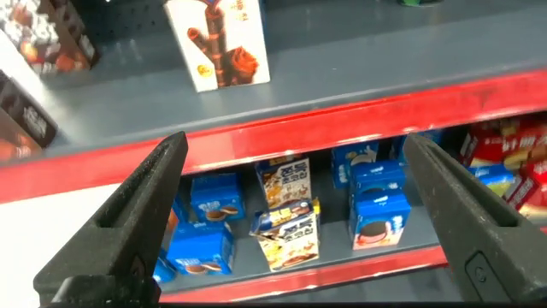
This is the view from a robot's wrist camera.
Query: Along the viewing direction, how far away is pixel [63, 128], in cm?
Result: 27.5cm.
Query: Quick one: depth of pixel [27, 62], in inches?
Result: 14.6in.
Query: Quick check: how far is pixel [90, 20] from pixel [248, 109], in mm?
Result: 331mm.
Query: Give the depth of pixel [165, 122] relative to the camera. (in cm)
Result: 25.8cm.
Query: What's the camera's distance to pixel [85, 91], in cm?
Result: 32.3cm.
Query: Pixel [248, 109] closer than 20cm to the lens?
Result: Nope.
